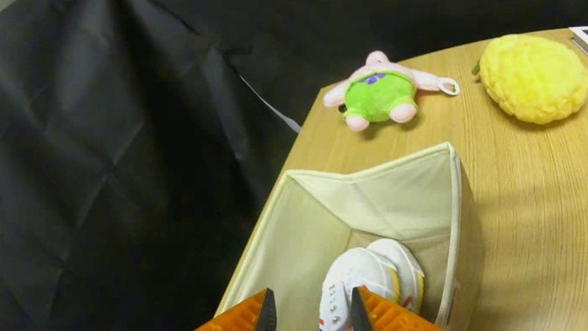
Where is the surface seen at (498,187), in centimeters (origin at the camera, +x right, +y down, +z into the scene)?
(26.3, 2.9, 28.6)

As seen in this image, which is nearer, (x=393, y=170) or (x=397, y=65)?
(x=393, y=170)

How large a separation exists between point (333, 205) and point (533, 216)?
251 millimetres

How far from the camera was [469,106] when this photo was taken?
0.399 m

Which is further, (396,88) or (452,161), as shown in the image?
(396,88)

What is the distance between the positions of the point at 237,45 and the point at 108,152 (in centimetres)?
61.8

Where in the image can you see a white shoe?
[362,279]

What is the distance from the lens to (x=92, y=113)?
0.674 meters

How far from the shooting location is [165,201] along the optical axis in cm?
79.1

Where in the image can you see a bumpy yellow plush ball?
(534, 77)

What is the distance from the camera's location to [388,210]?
0.898ft

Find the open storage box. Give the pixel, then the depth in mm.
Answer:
[352, 198], 283 mm

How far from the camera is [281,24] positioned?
2.605ft

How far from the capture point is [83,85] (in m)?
0.658

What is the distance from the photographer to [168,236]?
771mm

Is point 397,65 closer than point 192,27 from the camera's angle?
Yes

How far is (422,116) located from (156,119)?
2.545 ft

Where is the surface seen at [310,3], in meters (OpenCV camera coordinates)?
(0.040, -0.552, 0.686)

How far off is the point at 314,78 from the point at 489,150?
73.1 centimetres

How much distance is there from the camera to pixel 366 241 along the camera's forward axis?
1.129ft
